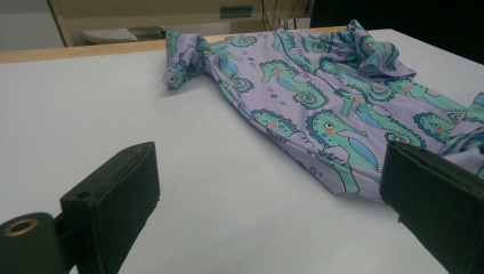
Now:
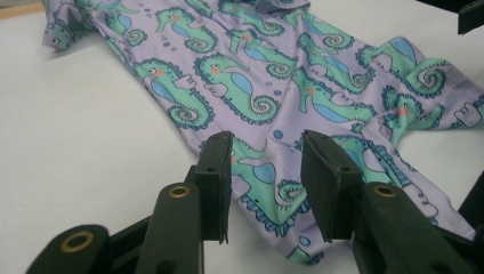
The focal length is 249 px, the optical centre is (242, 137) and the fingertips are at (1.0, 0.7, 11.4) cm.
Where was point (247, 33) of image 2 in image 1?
[357, 95]
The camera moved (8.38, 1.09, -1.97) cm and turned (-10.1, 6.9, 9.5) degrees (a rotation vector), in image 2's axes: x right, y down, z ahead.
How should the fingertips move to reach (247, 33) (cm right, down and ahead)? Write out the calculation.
Match in image 1: (357, 95)
Lens distortion: small
Corrected for the turn = (357, 95) rotated by (10.1, -6.9, -9.5) degrees = (315, 35)
Parallax in x = 315 − 247 = 68 px
Pixels from centre = 315 − 242 = 73 px
Depth = (focal length × move right − pixels from centre × move ahead) ÷ parallax = (249 × 8.38 − 73 × (-1.97)) ÷ 68 = (2086.62 − (-143.81)) ÷ 68 = 2230.43 ÷ 68 = 32.8 cm
Right of the camera = (x − centre x) × depth ÷ focal length = (247 − 242) × 32.8 ÷ 249 = 0.7 cm
Down from the camera = (y − centre y) × depth ÷ focal length = (33 − 137) × 32.8 ÷ 249 = -13.7 cm
Offset = (right, down, depth) − fingertips = (0.7, -13.7, 32.8) − (1.0, 0.7, 11.4) = (-0.3, -14.4, 21.4) cm
Would the fingertips close on that exact spot? no
